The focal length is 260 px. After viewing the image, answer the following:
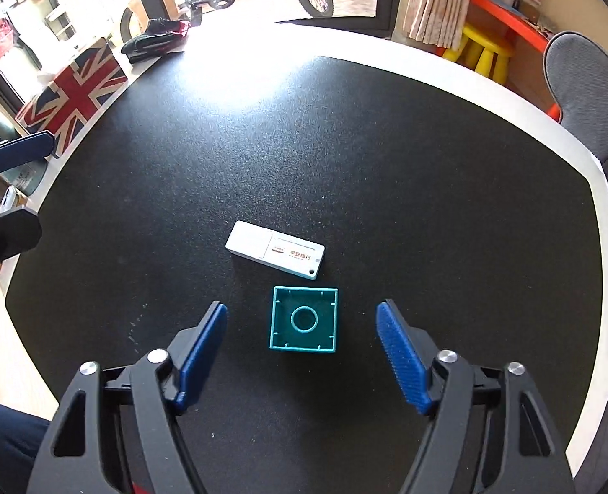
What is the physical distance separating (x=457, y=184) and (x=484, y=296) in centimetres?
8.5

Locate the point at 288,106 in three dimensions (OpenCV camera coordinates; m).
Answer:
(-0.013, -0.122, 0.201)

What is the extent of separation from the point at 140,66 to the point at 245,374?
1.467 ft

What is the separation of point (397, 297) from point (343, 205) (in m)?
0.07

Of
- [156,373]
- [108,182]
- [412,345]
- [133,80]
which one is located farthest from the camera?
[133,80]

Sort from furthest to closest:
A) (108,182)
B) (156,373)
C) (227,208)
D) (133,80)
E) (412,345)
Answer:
(133,80), (108,182), (227,208), (412,345), (156,373)

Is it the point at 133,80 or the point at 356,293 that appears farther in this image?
the point at 133,80

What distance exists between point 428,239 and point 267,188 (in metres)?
0.11

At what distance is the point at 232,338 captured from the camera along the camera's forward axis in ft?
0.46

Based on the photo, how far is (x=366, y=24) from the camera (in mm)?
906

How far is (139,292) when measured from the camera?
152mm

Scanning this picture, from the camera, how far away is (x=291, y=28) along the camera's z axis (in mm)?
268

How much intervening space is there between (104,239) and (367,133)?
0.767ft

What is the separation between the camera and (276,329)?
0.12m

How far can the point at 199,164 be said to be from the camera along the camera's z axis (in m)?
0.18

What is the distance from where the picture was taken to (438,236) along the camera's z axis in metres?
0.15

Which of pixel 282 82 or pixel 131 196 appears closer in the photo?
pixel 131 196

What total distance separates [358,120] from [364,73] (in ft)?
0.26

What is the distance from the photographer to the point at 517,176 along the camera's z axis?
167 mm

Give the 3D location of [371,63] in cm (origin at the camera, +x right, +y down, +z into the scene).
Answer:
(7.5, -19.9, 22.3)

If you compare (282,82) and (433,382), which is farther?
(282,82)

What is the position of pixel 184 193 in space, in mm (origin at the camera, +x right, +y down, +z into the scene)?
(-90, -40, 176)

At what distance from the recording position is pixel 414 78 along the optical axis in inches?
8.39
